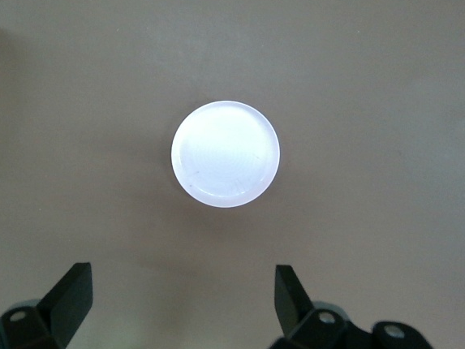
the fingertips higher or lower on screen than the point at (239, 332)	Higher
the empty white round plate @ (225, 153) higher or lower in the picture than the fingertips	Higher
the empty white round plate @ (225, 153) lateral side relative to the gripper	Right
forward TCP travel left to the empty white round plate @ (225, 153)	0.39 m
